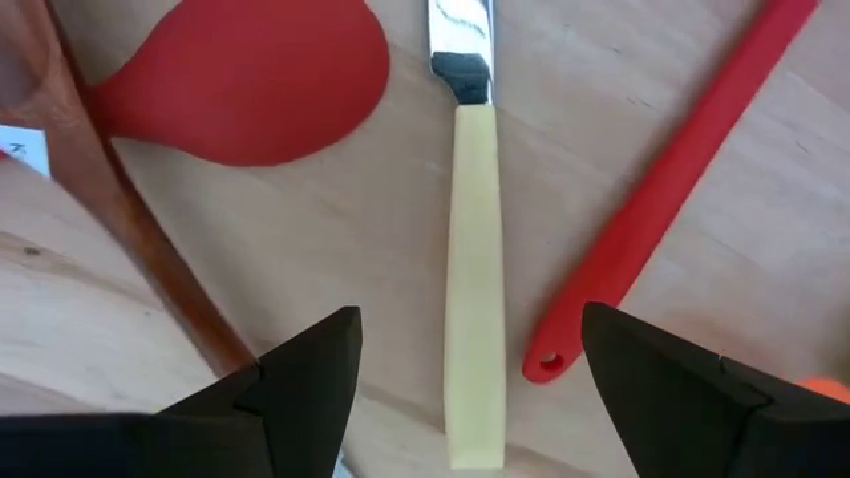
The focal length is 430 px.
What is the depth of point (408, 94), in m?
0.11
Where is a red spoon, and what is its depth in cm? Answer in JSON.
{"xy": [246, 80], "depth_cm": 10.8}
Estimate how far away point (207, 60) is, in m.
0.11
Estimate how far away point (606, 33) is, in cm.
11.0
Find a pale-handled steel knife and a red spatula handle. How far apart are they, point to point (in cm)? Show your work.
Pale-handled steel knife: pixel (477, 280), depth ≈ 12.4 cm
Red spatula handle: pixel (664, 187), depth ≈ 11.9 cm
Gap across the image ≈ 5.8 cm
Depth gap = 12.4 - 11.9 = 0.5 cm
Distance = √(gap across the image² + depth gap²) = √(5.8² + 0.5²) = 5.8 cm
